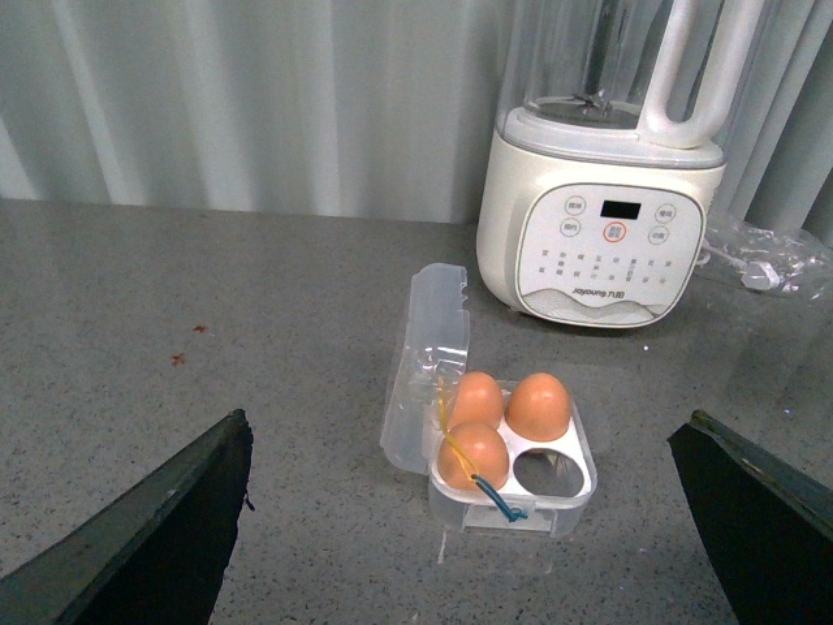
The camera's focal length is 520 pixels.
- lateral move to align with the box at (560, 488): right: 77 millimetres
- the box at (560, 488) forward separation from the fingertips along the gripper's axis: 139 millimetres
